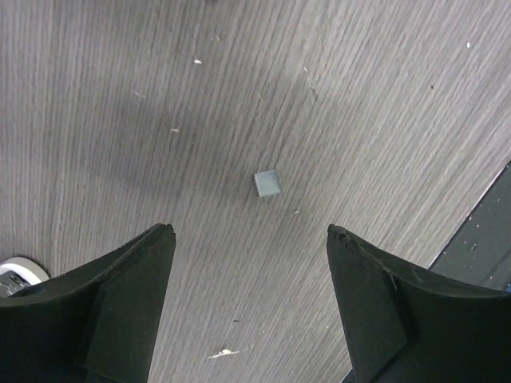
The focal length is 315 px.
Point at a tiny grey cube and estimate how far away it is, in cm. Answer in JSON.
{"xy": [267, 182], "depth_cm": 17.0}
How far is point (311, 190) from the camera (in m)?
0.17
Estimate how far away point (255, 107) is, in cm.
15.3
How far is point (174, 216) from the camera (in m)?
0.18
